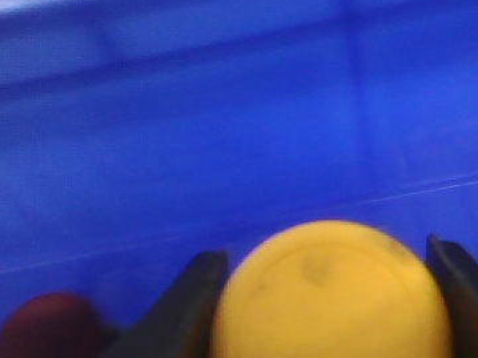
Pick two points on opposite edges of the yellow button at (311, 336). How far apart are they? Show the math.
True size ≈ 3.6 cm
Opposite edges: (212, 336), (449, 336)
Apparent size = 449 - 212 = 237 px
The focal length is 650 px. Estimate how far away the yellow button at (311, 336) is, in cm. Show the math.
Distance from the camera = focal length * true size / apparent size = 650 * 3.6 / 237 = 9.9 cm
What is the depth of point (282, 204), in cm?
29.0
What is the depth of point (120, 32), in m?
0.192
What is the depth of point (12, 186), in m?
0.249
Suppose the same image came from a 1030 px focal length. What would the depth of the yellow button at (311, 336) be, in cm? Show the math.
Distance from the camera = focal length * true size / apparent size = 1030 * 3.6 / 237 = 15.6 cm
